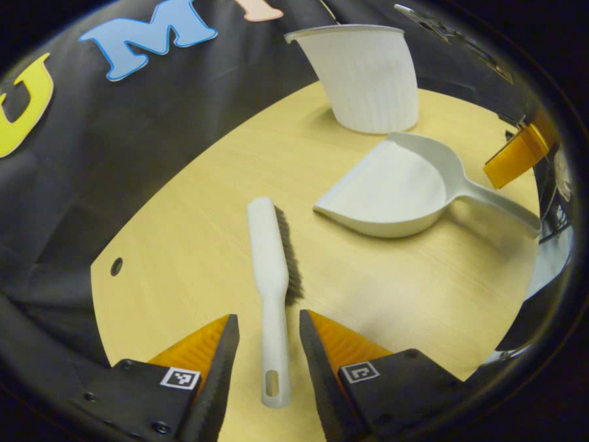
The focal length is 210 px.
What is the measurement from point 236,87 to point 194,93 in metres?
0.125

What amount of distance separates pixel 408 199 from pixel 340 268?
13.6cm

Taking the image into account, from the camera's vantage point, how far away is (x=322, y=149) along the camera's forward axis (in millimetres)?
367

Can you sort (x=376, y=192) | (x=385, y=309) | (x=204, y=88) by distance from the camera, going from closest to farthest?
1. (x=385, y=309)
2. (x=376, y=192)
3. (x=204, y=88)

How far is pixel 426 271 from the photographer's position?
7.80 inches

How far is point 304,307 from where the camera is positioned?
213 millimetres

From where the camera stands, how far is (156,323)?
23.1 centimetres

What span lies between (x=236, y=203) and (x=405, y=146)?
310 mm

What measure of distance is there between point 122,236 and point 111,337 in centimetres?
28.4

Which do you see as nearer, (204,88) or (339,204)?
(339,204)

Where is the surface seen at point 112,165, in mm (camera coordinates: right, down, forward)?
(-407, -152, 328)

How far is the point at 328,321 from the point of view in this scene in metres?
0.120

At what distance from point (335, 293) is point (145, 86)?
57.4cm

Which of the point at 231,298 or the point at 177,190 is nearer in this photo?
the point at 231,298

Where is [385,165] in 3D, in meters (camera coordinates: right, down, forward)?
(0.145, -0.096, 0.297)

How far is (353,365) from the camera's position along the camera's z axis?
0.068 meters

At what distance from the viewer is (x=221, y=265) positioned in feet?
0.895

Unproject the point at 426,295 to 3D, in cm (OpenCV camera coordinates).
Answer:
(14.8, 8.8, 18.3)

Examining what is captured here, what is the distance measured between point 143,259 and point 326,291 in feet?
1.099

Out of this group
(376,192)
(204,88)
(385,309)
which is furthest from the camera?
(204,88)

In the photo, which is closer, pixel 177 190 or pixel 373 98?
pixel 373 98

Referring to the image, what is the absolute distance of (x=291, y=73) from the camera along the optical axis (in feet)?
1.757

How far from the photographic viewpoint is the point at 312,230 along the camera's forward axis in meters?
0.273
